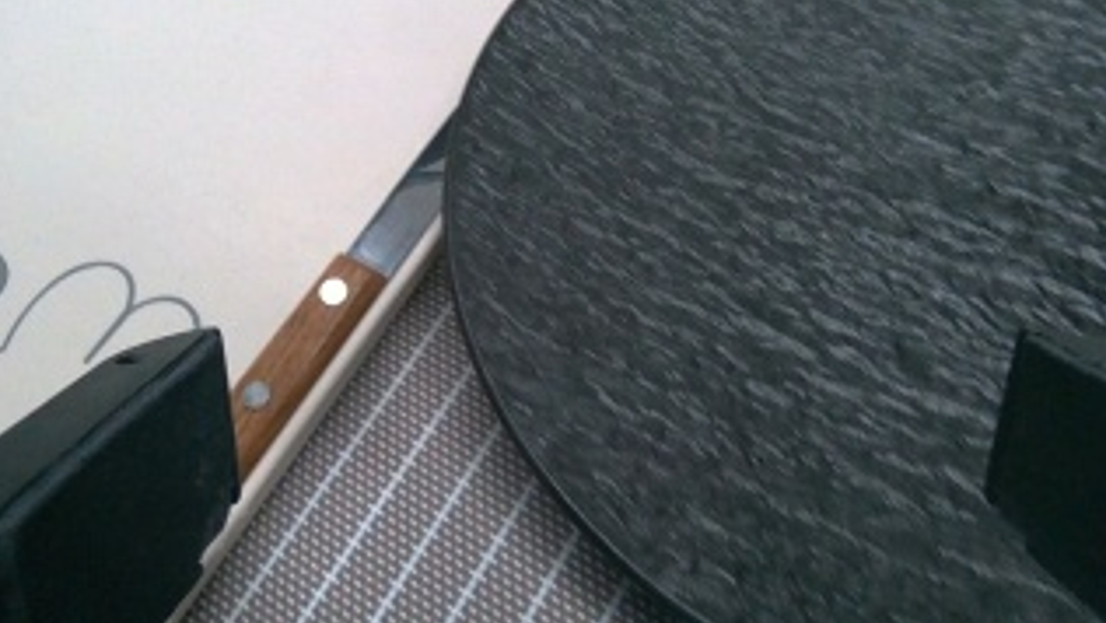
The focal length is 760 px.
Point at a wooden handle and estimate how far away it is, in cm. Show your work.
Pixel: (285, 372)
Opposite edges: (266, 343), (317, 380)
Span in pixels = sqrt((317 - 266)^2 + (380 - 343)^2) = 63 px
Real span: about 1.4 cm
Distance from the camera = focal length * real span / span in pixels = 760 * 1.4 / 63 = 16.9 cm
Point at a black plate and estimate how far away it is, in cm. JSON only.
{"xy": [869, 124], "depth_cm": 17.2}
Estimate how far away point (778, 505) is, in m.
0.134
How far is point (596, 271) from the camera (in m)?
0.156
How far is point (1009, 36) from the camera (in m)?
0.177
